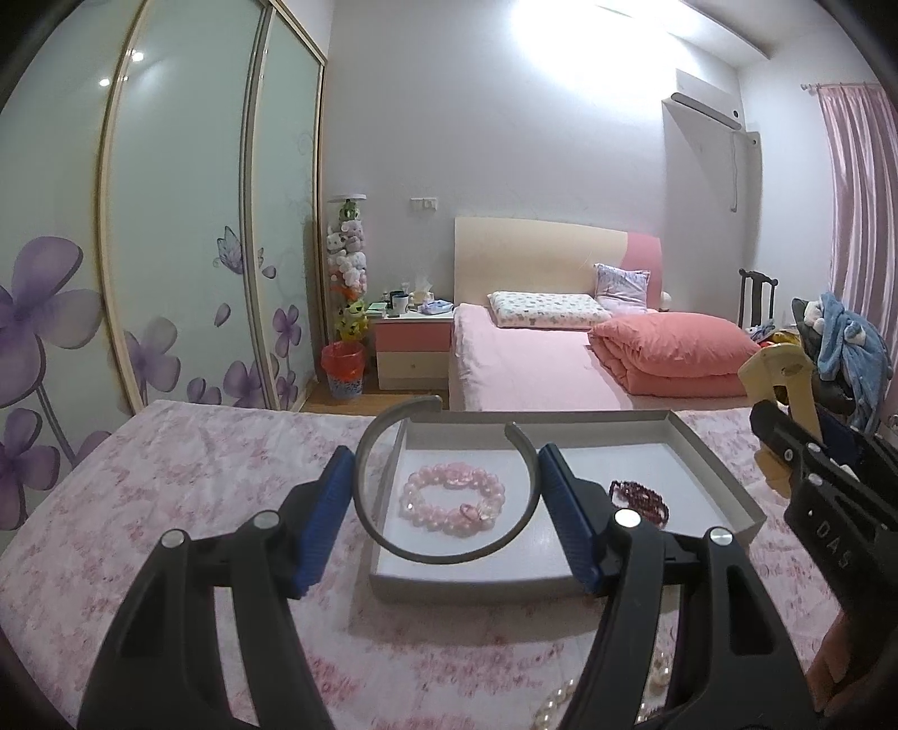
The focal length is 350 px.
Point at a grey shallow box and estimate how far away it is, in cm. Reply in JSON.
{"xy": [653, 450], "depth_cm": 34.1}
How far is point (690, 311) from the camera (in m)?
2.226
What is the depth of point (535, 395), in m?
1.128
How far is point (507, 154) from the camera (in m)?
1.863
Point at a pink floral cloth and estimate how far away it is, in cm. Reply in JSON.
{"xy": [197, 470], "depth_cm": 28.8}
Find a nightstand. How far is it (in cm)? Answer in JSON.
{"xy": [413, 343], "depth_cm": 195.1}
